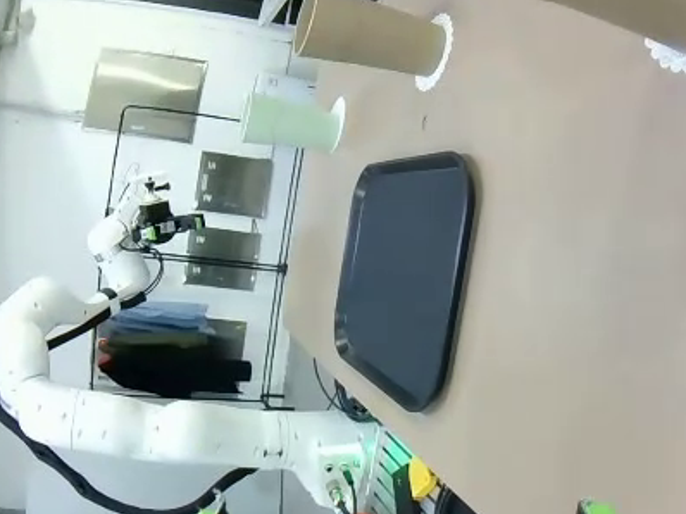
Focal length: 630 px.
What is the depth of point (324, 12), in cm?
58.0
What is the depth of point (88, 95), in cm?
363.8
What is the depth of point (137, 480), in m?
4.355
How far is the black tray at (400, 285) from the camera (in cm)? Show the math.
Real span ≈ 26.1 cm
Edges: (384, 391), (421, 157)
Span in the image = √((421 - 384)² + (391 - 157)²) = 237 px
Depth = focal length × real span / span in the image = 630 × 26.1 / 237 = 69.4 cm
